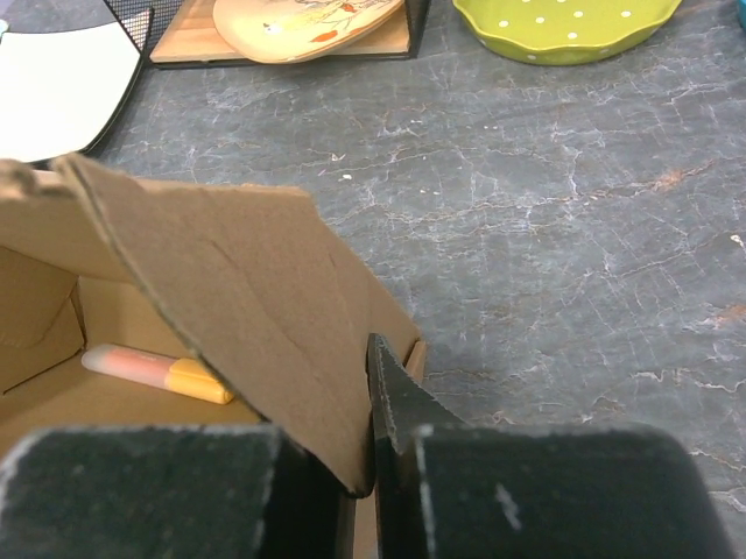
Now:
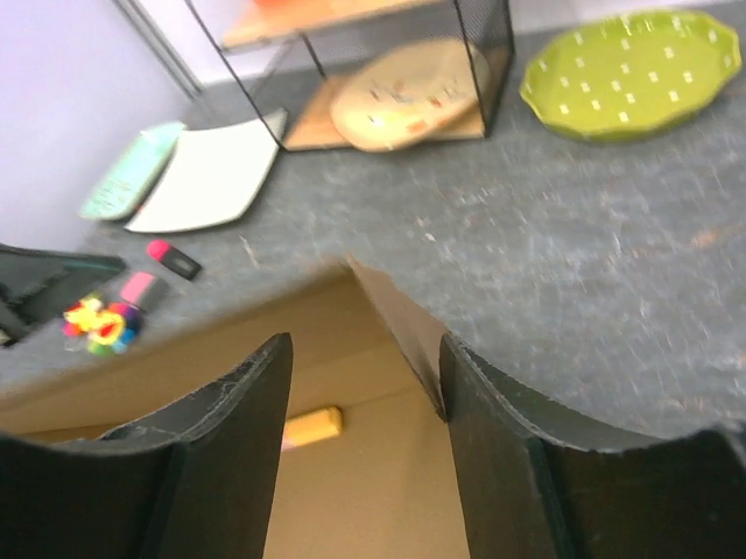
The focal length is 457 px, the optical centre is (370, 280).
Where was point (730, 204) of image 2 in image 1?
[692, 139]
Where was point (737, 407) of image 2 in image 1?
[719, 376]
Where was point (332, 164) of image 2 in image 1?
[217, 84]
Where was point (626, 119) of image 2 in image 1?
[575, 37]
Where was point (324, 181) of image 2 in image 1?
[206, 105]
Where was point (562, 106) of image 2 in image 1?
[501, 20]
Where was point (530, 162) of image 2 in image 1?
[466, 86]
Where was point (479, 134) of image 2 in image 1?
[403, 49]
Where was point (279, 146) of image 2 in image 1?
[143, 57]
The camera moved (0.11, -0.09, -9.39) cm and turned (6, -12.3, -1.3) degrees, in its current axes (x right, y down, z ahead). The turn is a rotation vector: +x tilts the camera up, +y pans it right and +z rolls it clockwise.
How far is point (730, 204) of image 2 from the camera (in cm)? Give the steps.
Match in image 1: (692, 139)
Lens distortion: small
With the camera's turn undone = (692, 139) rotated by (-6, 12.3, 1.3) degrees = (858, 177)
Parallax in x = 858 - 730 = 128 px
Pixels from centre = 858 - 370 = 488 px
Depth = (focal length × move right - pixels from centre × move ahead) / parallax = (457 × 0.11 - 488 × (-9.39)) / 128 = (50.27 - (-4582.32)) / 128 = 4632.59 / 128 = 36.2 cm
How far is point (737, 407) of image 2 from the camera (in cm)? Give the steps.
Match in image 1: (719, 376)
Lens distortion: small
With the camera's turn undone = (719, 376) rotated by (-6, 12.3, 1.3) degrees = (922, 468)
Parallax in x = 922 - 737 = 185 px
Pixels from centre = 922 - 370 = 552 px
Depth = (focal length × move right - pixels from centre × move ahead) / parallax = (457 × 0.11 - 552 × (-9.39)) / 185 = (50.27 - (-5183.28)) / 185 = 5233.55 / 185 = 28.3 cm
